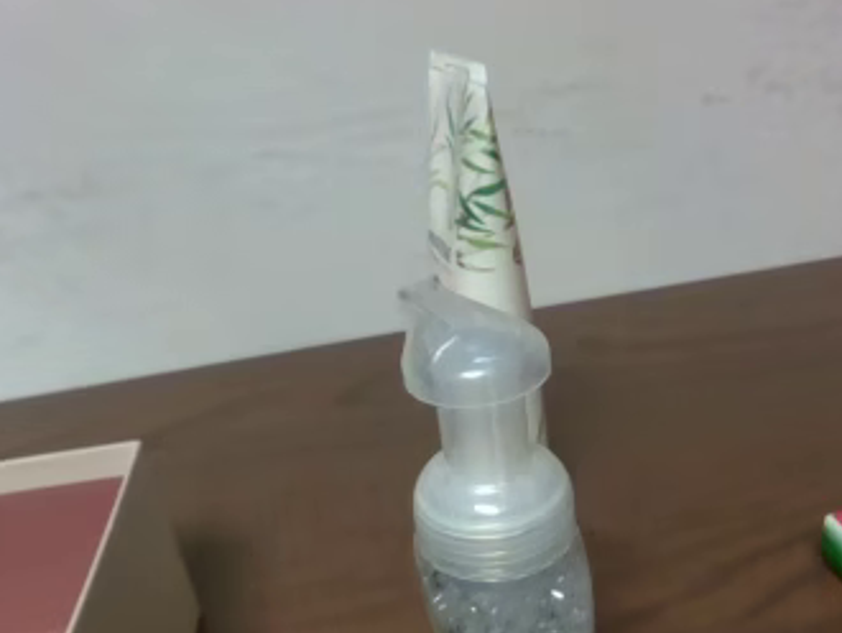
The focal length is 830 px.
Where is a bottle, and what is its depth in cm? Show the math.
Pixel: (496, 524)
Edge pixels: (426, 595), (584, 566)
Size in pixels = sqrt((584 - 426)^2 + (595 - 566)^2) = 161 px
True size ≈ 4.0 cm
Depth = focal length * true size / size in pixels = 830 * 4.0 / 161 = 20.6 cm
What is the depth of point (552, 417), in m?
0.485
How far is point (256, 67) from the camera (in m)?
0.502
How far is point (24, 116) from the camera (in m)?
0.503
